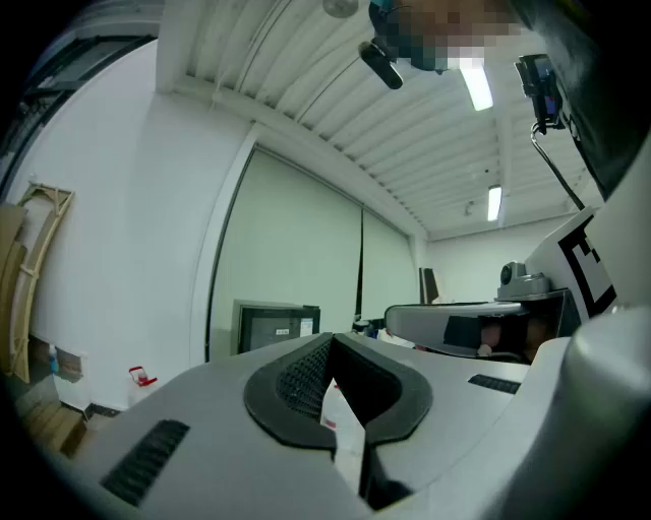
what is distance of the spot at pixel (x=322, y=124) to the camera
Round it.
150 centimeters.
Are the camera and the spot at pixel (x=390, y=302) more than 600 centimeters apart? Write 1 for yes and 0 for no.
0
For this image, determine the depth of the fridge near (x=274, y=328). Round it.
65 centimeters.
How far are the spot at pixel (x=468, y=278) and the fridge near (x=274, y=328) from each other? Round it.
425 centimeters.
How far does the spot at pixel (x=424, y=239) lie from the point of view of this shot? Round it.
376 centimeters.
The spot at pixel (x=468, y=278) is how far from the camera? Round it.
290 centimeters.
